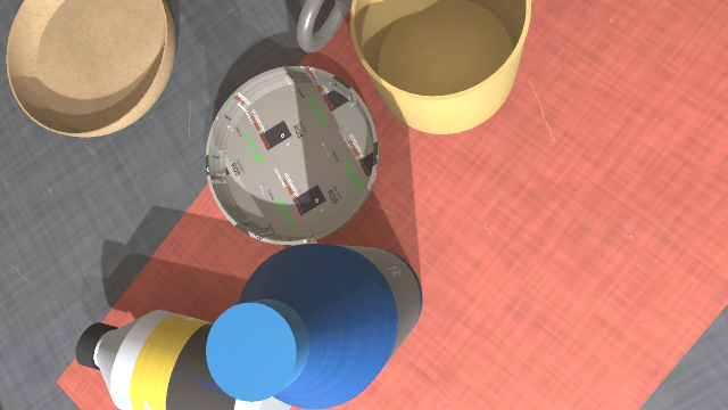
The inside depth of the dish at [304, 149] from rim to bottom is 1.9 cm.
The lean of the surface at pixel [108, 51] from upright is 90 degrees.
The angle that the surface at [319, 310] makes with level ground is 62 degrees.
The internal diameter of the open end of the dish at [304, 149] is 12.1 cm.
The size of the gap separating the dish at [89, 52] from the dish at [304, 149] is 5.6 cm.
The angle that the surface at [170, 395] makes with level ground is 9 degrees.
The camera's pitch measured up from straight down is 13 degrees.
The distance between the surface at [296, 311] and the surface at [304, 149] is 21.1 cm.
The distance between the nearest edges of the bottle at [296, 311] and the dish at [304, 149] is 1.6 cm.
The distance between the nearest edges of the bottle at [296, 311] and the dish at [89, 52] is 18.7 cm.
